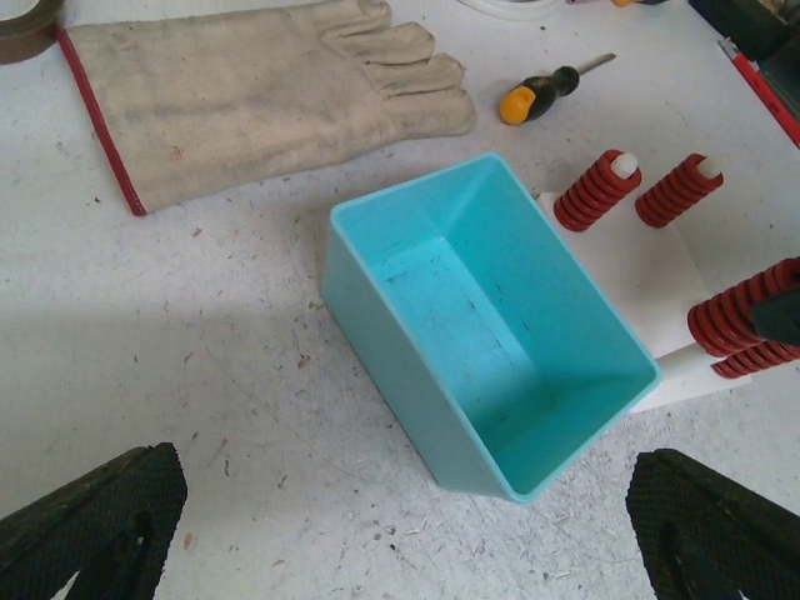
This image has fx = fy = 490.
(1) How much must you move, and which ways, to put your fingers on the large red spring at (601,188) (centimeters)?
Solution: 11.7 centimetres right; 0.7 centimetres up; 23.4 centimetres forward
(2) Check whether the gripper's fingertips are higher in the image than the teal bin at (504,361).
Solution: no
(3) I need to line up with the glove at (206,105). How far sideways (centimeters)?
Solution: 11.8 centimetres left
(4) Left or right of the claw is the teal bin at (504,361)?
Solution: right
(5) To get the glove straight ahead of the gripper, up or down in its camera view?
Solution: up
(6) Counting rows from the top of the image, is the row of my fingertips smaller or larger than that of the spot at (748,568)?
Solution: smaller
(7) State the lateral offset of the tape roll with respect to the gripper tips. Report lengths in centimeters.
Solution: 20.6 centimetres left
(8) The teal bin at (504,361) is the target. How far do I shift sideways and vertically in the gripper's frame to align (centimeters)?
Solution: 5.4 centimetres right; 8.3 centimetres down
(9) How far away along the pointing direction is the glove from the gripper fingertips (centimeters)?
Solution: 22.6 centimetres
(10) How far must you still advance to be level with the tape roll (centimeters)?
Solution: 22.1 centimetres
